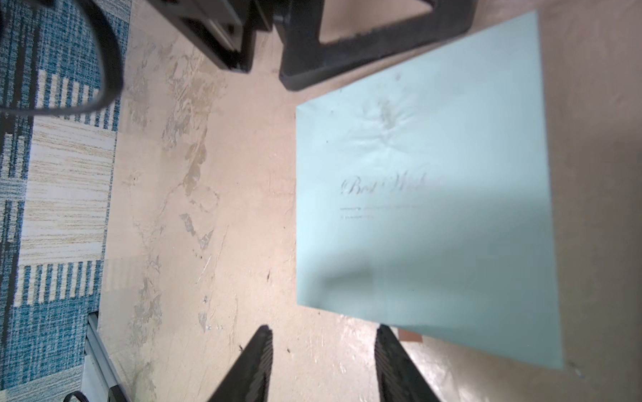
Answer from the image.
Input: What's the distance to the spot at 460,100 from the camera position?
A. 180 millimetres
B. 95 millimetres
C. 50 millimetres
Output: B
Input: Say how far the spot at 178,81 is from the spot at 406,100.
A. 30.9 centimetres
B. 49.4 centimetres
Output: A
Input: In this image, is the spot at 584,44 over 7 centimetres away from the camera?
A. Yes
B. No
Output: A
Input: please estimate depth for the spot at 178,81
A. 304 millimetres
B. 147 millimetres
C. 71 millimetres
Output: A
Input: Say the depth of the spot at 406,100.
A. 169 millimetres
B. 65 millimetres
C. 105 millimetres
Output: C
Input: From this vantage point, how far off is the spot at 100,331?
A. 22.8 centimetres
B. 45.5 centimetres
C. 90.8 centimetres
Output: B
